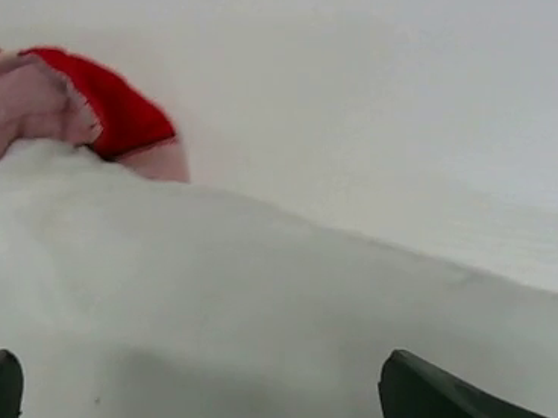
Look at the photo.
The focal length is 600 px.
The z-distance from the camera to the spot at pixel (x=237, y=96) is 41.0 cm.
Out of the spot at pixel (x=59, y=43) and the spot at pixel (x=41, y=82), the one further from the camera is the spot at pixel (x=59, y=43).
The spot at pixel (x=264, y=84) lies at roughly 40.7 cm from the camera.
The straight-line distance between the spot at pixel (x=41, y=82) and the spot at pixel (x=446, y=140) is 22.9 cm.
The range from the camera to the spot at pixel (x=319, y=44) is 40.6 cm.
